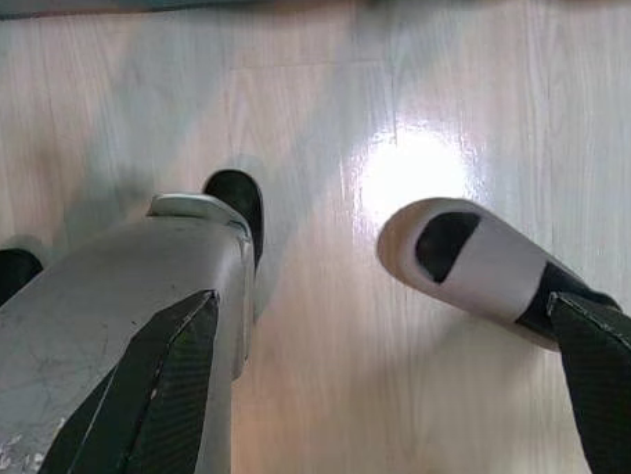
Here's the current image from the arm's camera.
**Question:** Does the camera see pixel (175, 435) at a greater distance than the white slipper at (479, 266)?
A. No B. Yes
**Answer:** A

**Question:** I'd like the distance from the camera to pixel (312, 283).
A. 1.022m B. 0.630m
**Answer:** B

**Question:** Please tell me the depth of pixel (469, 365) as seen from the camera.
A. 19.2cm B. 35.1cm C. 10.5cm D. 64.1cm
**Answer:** D

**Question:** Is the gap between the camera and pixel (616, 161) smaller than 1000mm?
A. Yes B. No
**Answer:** A

